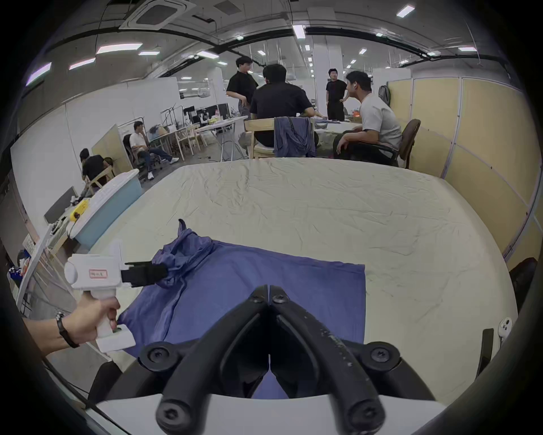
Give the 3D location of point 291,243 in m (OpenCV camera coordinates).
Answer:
(0.052, 0.067, 0.421)

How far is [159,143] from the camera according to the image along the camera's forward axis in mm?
3433

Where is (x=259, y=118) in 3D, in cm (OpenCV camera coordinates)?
(-10.0, -82.9, 117.8)

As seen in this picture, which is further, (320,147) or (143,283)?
(320,147)

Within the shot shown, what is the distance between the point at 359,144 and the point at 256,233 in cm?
109.6

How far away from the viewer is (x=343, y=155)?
118.0cm

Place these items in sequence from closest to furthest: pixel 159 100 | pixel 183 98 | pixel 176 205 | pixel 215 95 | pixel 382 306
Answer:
1. pixel 382 306
2. pixel 176 205
3. pixel 159 100
4. pixel 183 98
5. pixel 215 95

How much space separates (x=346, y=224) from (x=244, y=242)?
0.305 m

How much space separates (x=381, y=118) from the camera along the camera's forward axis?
2.656 ft

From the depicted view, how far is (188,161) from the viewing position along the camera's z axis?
10.346ft

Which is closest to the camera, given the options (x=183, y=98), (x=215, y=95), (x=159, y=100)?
(x=159, y=100)

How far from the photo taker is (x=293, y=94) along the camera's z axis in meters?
1.040

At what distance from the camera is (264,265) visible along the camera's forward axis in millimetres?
373

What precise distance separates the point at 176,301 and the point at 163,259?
0.109m

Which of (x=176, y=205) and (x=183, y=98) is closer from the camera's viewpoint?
(x=176, y=205)

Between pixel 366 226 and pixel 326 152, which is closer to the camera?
pixel 366 226

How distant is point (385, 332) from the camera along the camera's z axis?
20.8 cm

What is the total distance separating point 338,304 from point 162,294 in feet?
1.369

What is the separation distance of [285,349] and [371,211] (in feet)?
1.761

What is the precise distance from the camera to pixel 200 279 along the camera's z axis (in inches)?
14.05

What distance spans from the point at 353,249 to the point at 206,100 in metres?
7.997

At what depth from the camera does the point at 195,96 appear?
5.035 m

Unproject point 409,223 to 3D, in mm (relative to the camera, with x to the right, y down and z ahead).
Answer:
(461, 17, 409)
